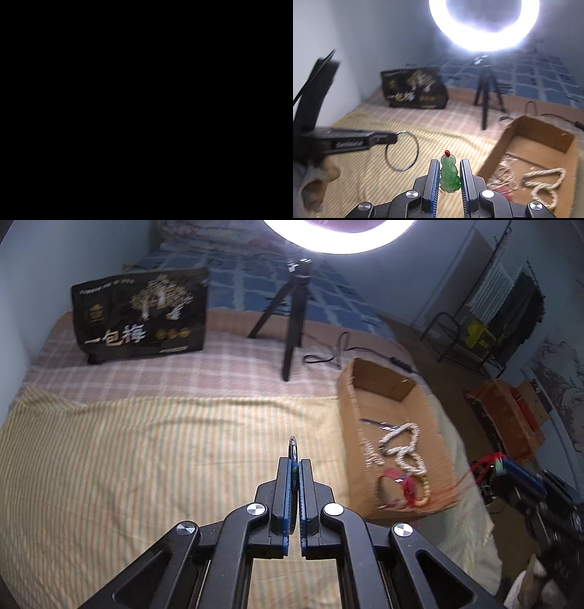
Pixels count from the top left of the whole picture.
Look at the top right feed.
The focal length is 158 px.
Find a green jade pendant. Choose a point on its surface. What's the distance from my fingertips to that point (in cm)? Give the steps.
Where the fingertips would meet: pixel (451, 167), depth ≈ 12.9 cm
Green jade pendant: pixel (450, 176), depth ≈ 11.9 cm
Forward = object depth - fingertip depth = 11.9 - 12.9 = -1.0 cm
Right of the fingertips ≈ -0.1 cm
Down from the fingertips ≈ 0.5 cm
Total distance = √(forward² + right² + down²) = √((-1.0)² + (-0.1)² + 0.5²) = 1.1 cm
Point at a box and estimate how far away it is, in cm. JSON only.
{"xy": [493, 158], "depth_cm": 28.8}
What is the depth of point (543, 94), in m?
0.589
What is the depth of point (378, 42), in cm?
63.4
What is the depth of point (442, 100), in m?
0.507
